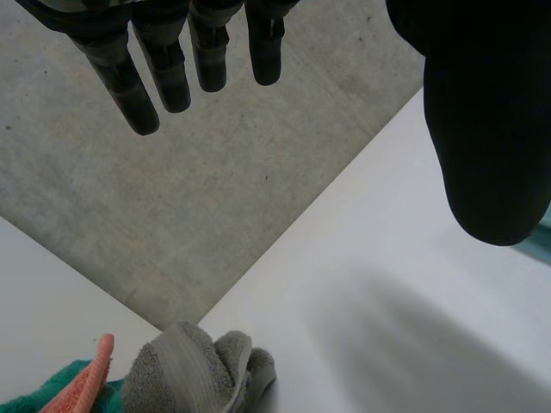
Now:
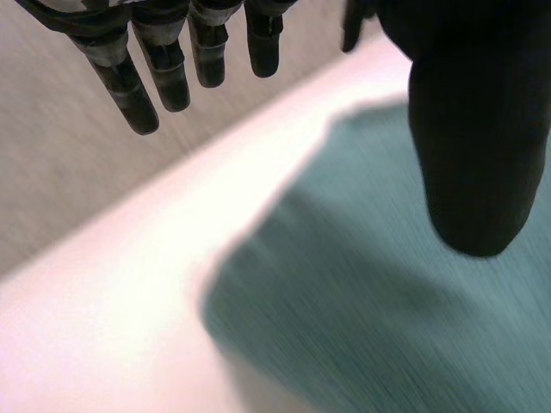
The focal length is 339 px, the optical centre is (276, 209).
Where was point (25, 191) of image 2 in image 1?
[246, 199]
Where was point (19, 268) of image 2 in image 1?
[251, 266]
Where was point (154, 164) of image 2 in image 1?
[343, 154]
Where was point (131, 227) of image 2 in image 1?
[353, 209]
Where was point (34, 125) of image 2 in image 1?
[245, 141]
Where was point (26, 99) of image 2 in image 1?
[237, 120]
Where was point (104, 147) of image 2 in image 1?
[299, 147]
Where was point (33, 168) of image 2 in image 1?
[249, 178]
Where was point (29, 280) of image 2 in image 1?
[270, 272]
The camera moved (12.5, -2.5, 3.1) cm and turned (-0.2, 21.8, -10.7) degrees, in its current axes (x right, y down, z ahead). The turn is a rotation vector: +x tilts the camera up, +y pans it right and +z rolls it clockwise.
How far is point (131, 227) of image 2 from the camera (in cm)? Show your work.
In image 1: (353, 209)
Lens distortion: small
With the camera's turn undone = (353, 209) rotated by (0.2, -21.8, 10.7) degrees = (222, 210)
Shift in x = 222 - 131 = 91 px
Pixels from centre = 222 - 276 = -54 px
Depth = (focal length * move right - pixels from centre * move ahead) / shift = (339 * 12.5 - (-54) * 3.1) / 91 = (4237.5 - (-167.4)) / 91 = 4404.9 / 91 = 48.4 cm
